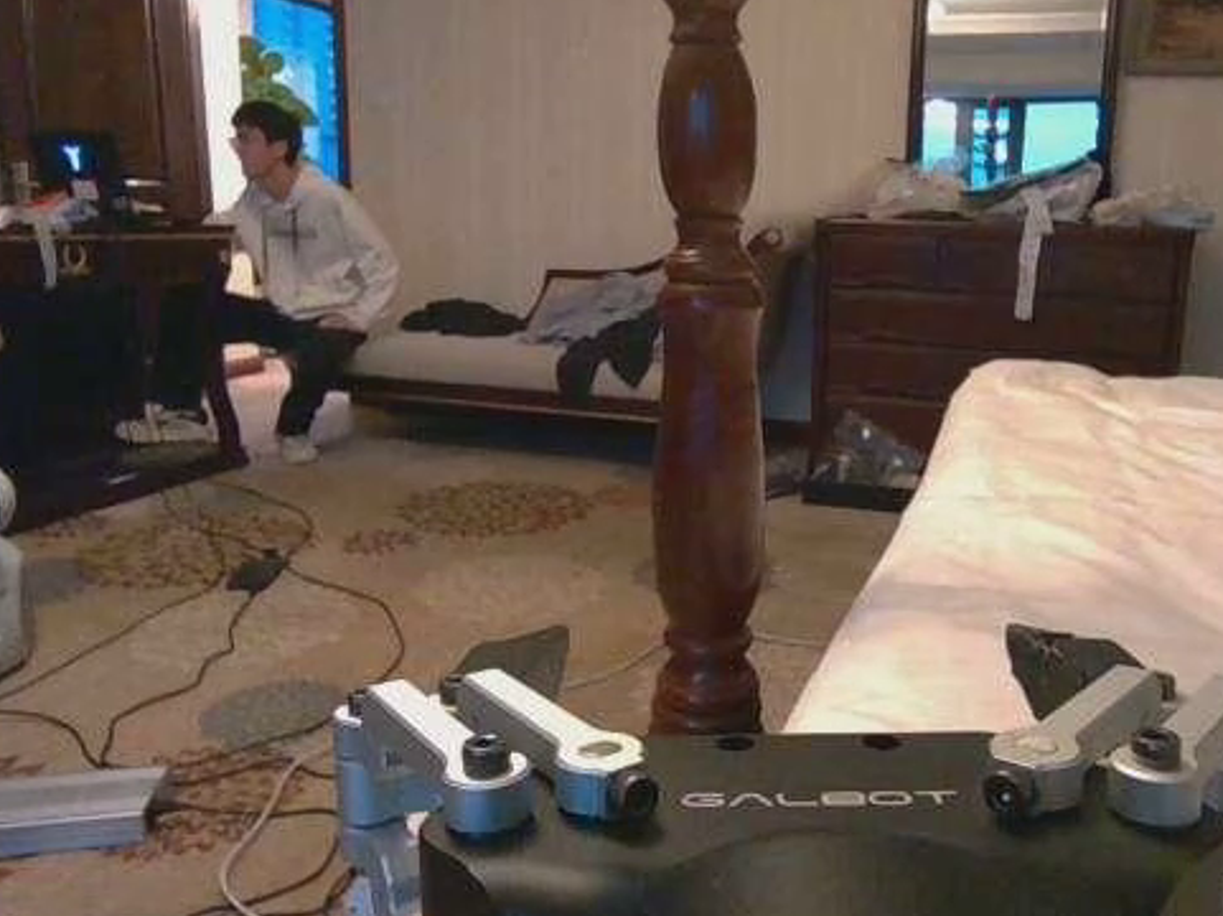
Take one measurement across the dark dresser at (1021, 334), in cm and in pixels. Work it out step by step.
Real size: about 114.7 cm
Opposite edges: (817, 334), (1181, 334)
Size in pixels = 1181 - 817 = 364 px
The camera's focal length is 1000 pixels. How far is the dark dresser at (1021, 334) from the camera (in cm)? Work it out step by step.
Distance = focal length * real size / size in pixels = 1000 * 114.7 / 364 = 315.1 cm
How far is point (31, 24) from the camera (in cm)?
390.9
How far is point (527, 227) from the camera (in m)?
4.17
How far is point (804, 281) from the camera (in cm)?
363.7
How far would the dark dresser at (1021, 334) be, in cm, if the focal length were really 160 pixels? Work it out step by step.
Distance = focal length * real size / size in pixels = 160 * 114.7 / 364 = 50.4 cm
